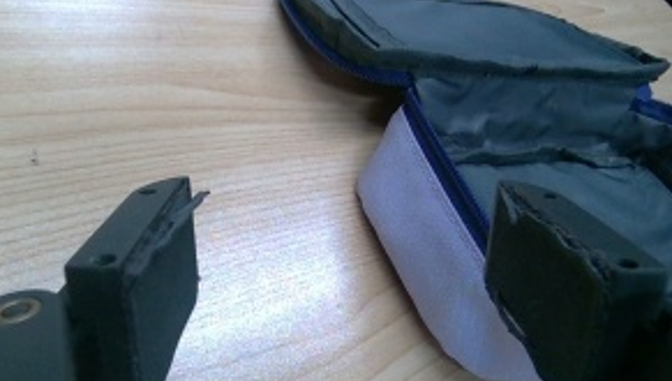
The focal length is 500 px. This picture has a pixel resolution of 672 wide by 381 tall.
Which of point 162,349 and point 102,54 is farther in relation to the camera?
point 102,54

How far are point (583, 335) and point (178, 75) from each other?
174 mm

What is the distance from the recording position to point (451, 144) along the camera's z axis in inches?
9.32

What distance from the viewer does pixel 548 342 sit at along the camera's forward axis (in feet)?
0.286

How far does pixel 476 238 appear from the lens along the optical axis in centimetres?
16.0

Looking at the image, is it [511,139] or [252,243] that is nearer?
[252,243]

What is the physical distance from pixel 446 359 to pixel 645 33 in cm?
42.5

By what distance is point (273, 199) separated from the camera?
18.7 cm

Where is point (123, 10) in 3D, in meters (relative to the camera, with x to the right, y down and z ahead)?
(-0.089, -0.075, 0.209)

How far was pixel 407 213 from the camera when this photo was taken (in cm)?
17.9

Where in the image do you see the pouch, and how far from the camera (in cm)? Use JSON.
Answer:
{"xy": [562, 162], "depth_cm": 27.4}

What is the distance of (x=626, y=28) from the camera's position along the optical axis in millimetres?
456

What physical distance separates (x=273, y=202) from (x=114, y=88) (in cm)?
7.2

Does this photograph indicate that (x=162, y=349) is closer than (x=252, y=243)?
Yes

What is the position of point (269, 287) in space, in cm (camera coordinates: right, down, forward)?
(-2.3, 3.2, 16.5)

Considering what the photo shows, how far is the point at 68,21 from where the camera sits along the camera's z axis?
0.631ft

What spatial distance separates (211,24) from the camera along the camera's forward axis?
22.7cm
